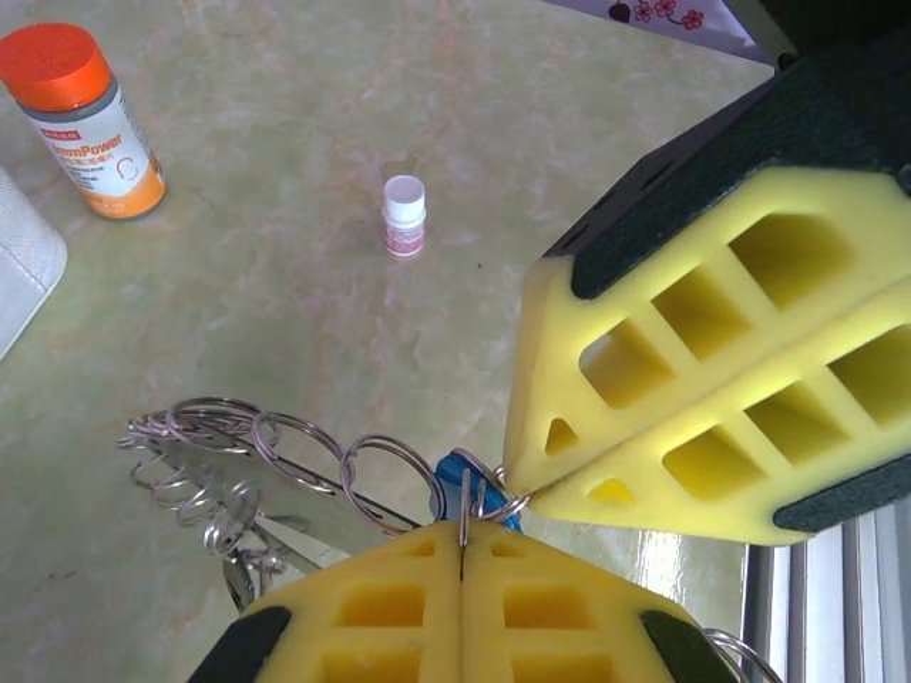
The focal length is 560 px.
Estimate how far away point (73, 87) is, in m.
0.30
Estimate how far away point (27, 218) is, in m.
0.32
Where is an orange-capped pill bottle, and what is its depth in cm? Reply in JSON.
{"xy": [54, 71], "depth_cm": 29.2}
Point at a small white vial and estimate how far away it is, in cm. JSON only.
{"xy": [403, 191], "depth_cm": 34.9}
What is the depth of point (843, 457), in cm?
7.1
